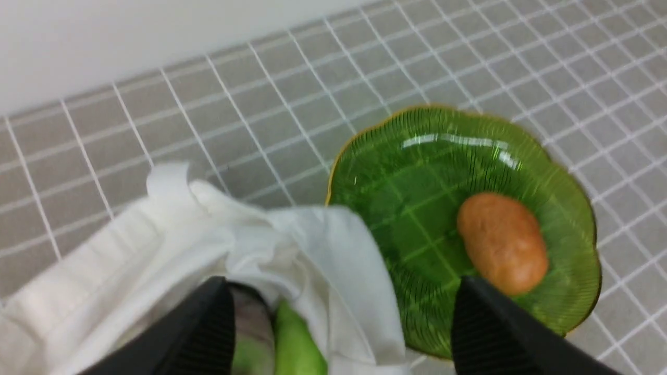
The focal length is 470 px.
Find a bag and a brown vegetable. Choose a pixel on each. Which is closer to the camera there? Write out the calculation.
Bag: pixel (232, 250), depth ≈ 21.5 cm
Brown vegetable: pixel (496, 223), depth ≈ 39.3 cm
Depths: 21.5 < 39.3
Answer: bag
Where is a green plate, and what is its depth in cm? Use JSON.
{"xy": [443, 154], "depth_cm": 46.9}
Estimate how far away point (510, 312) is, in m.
0.10
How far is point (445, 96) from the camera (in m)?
0.52
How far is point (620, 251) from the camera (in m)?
0.47
